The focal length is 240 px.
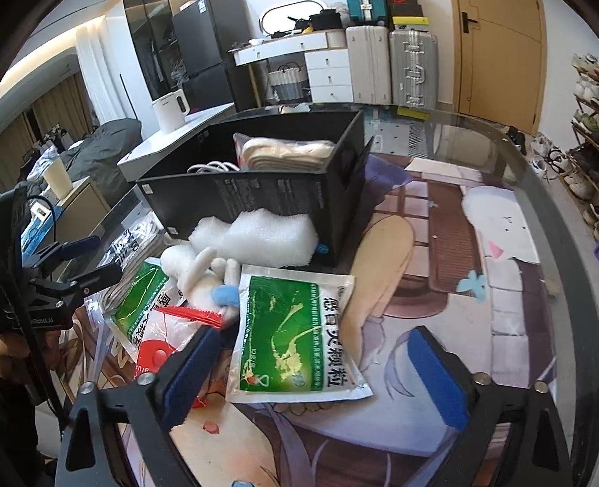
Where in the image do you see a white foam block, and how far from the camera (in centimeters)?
(259,237), 14.3 centimeters

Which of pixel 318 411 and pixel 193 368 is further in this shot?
pixel 318 411

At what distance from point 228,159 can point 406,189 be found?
20.2cm

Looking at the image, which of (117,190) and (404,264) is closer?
(404,264)

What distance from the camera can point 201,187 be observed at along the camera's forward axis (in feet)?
0.500

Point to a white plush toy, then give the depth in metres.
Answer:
(203,273), 0.144 metres

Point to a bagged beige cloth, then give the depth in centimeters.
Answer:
(285, 155), 15.9 centimeters

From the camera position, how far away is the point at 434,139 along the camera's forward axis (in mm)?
313

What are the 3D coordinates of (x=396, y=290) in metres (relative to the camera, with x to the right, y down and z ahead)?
(0.062, 0.030, 0.143)

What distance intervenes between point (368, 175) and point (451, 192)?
0.290 feet

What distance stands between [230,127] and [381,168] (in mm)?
172

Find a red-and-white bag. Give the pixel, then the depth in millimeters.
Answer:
[164, 348], 115 millimeters

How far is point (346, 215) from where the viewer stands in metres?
0.168

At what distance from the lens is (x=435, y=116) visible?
0.410 meters

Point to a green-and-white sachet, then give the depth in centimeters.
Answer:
[294,336], 11.3 centimeters

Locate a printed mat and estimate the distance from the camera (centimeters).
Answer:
[451,234], 16.7 centimeters

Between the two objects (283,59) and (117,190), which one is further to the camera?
(283,59)

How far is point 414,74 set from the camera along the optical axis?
49.02 inches

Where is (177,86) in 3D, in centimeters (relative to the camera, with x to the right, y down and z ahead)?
(-135.5, -174.8, 199.5)

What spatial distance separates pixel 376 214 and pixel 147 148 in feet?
4.245

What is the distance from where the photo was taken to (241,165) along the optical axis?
16.8cm

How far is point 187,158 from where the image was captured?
0.226m

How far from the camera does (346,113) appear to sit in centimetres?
18.9
